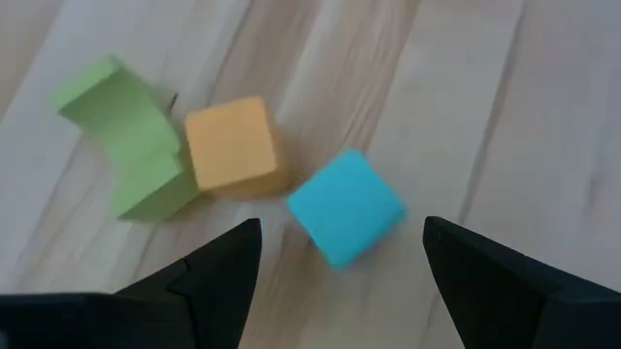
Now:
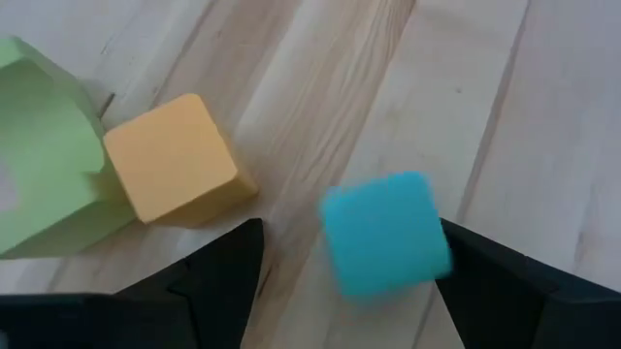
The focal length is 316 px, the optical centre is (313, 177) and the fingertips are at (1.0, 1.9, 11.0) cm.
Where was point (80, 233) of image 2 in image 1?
[168, 201]
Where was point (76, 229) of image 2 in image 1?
[166, 197]
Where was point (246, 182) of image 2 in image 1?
[284, 170]
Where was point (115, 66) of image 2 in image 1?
[177, 68]
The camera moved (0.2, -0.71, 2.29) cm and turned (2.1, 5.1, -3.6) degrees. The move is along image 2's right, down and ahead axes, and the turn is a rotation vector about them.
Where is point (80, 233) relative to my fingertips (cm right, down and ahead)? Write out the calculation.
In image 1: (168, 201)
Lens distortion: small
Without the rotation = (168, 201) rotated by (-2.1, -5.1, 3.6) degrees = (130, 204)
Shift in x = 130 - 80 = 50 px
Pixels from centre = 130 - 313 = -183 px
Depth = (focal length * move right - pixels from centre * move ahead) / shift = (316 * 0.2 - (-183) * 2.29) / 50 = (63.2 - (-419.07)) / 50 = 482.27 / 50 = 9.6 cm
Right of the camera = (x - centre x) * depth / focal length = (80 - 313) * 9.6 / 316 = -7.1 cm
Down from the camera = (y - centre y) * depth / focal length = (233 - 177) * 9.6 / 316 = 1.7 cm
From the fingertips = (right, down, depth) - fingertips = (-7.1, 1.7, 9.6) - (1.0, 1.9, 11.0) = (-8.1, -0.2, -1.4) cm
Would closing now pinch that exact spot? no
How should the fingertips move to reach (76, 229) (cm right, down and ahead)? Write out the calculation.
In image 1: (166, 197)
Lens distortion: small
Without the rotation = (166, 197) rotated by (-2.1, -5.1, 3.6) degrees = (128, 199)
Shift in x = 128 - 76 = 52 px
Pixels from centre = 128 - 313 = -185 px
Depth = (focal length * move right - pixels from centre * move ahead) / shift = (316 * 0.2 - (-185) * 2.29) / 52 = (63.2 - (-423.65)) / 52 = 486.85 / 52 = 9.4 cm
Right of the camera ≈ -7.2 cm
Down from the camera ≈ 1.6 cm
From the fingertips = (right, down, depth) - fingertips = (-7.2, 1.6, 9.4) - (1.0, 1.9, 11.0) = (-8.2, -0.3, -1.6) cm
Would closing now pinch that exact spot? no
